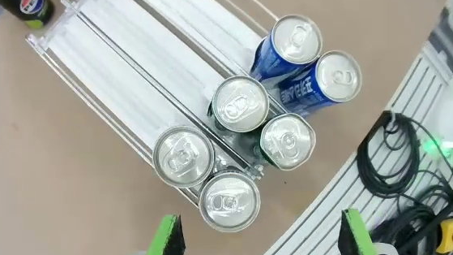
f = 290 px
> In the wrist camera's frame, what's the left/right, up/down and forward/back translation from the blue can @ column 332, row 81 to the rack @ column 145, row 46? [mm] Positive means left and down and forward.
211, -69, 125
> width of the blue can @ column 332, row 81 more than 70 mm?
no
